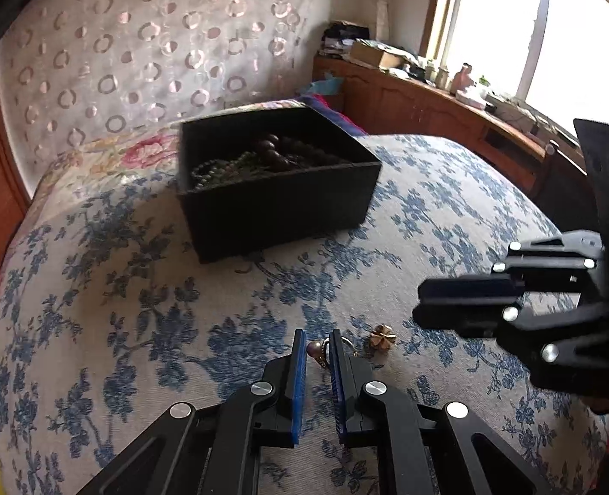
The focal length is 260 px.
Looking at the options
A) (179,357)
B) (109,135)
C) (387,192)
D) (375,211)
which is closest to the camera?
(179,357)

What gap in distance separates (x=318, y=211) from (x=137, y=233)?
14.3cm

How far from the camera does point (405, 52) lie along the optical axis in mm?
1312

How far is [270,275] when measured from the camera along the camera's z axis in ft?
0.535

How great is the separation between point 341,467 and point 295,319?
84 mm

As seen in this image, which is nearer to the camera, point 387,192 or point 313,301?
point 313,301

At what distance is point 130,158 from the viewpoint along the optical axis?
83.5 centimetres

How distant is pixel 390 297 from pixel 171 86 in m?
2.012

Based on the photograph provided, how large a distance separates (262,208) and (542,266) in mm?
162

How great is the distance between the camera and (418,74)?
1.367 meters

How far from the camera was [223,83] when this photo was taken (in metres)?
1.633

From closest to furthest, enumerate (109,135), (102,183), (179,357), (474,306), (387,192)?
(474,306) < (179,357) < (387,192) < (102,183) < (109,135)

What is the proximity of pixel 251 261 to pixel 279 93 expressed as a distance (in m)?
2.129

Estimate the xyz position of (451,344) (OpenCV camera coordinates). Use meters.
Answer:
(0.090, 0.058, 0.136)

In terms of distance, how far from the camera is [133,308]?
137 mm

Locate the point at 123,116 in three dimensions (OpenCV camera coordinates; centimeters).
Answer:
(-127.8, -95.8, 136.7)

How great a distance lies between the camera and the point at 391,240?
0.194m

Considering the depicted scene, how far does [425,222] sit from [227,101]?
2.025 meters

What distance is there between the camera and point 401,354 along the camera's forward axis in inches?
5.19

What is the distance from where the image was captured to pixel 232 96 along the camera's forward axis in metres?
1.735

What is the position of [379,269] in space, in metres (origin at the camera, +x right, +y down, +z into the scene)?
(0.051, 0.015, 0.173)

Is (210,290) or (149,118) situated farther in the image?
(149,118)

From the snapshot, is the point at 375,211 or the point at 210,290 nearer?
the point at 210,290
